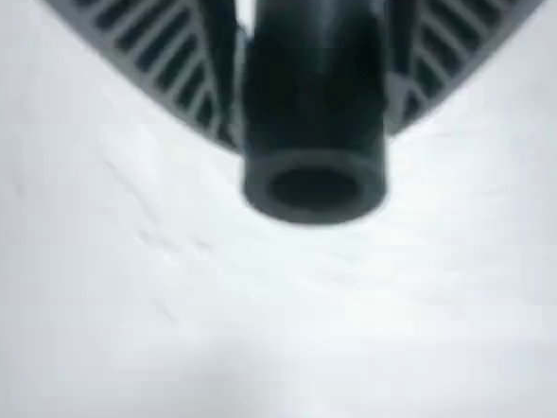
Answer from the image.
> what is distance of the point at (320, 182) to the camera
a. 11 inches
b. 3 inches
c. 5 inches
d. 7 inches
c
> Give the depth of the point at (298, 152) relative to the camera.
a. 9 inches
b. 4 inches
b
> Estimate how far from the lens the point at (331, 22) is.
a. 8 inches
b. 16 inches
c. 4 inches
c
